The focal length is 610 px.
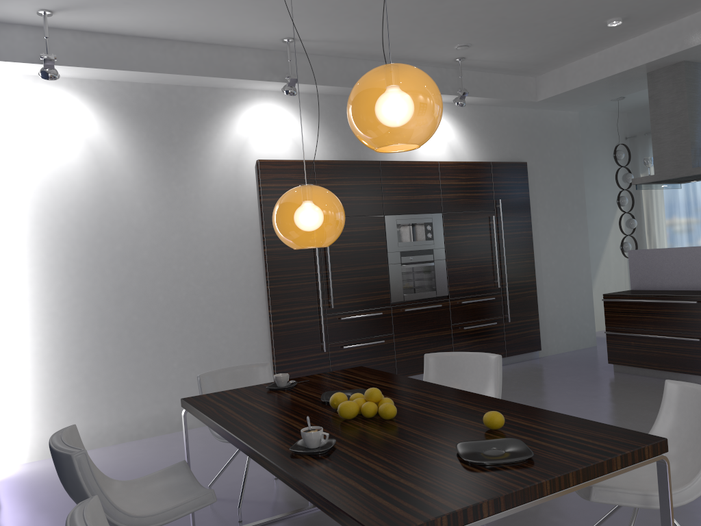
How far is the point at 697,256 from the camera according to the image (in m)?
6.15

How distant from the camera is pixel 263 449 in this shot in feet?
7.35

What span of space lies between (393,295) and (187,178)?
2.51m

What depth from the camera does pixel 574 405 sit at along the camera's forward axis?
212 inches

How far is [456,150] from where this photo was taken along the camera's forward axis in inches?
285

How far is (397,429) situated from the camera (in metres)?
2.37

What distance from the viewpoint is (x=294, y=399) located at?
3.02 metres

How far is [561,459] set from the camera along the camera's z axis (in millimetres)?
1892

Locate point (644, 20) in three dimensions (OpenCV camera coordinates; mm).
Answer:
(2804, -2314, 5789)

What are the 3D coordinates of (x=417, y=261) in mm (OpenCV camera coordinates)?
(762, -12, 6864)

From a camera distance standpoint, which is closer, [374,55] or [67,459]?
[67,459]

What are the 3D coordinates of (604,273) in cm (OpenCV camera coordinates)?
(405, 17, 969)

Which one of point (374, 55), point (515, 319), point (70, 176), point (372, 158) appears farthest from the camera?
point (515, 319)

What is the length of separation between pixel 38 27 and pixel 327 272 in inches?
131

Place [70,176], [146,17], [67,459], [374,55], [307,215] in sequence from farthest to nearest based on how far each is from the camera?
[374,55] > [70,176] > [146,17] > [307,215] > [67,459]

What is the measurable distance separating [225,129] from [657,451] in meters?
4.86

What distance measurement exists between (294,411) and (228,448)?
243 centimetres

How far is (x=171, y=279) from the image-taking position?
18.3ft

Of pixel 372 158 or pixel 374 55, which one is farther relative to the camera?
pixel 372 158

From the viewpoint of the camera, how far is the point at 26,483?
4470 millimetres

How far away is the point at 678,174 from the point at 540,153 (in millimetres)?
1899

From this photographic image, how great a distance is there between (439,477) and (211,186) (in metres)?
4.48

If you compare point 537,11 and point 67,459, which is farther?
point 537,11
